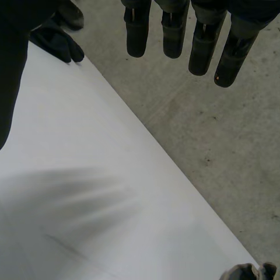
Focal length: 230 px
Q1. What's the as-the-crow-flies distance from point (29, 219) to point (213, 193) (millimetres)? Answer in JSON.
A1. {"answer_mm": 539}

Q2. In this picture, how far from the camera is point (170, 175) (millimetres)? Answer in JSON.
A2. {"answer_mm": 549}

Q3. What's the depth to point (29, 219) (millimetres)? Answer in JSON.
A3. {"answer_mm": 185}

Q4. Now determine: point (154, 14) or point (114, 211), which is farther from the camera? Answer in JSON.
A4. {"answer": "point (154, 14)"}

Q5. I want to know how far point (189, 272) is from the camera. (in millimetres) Answer in JSON.
A5. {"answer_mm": 308}

Q6. For this image, is point (254, 167) less than 1000 mm away from the camera? Answer in JSON.
A6. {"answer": true}

Q7. Estimate the distance between the camera and point (213, 193). (in millimetres) Answer in JSON.
A7. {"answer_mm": 633}

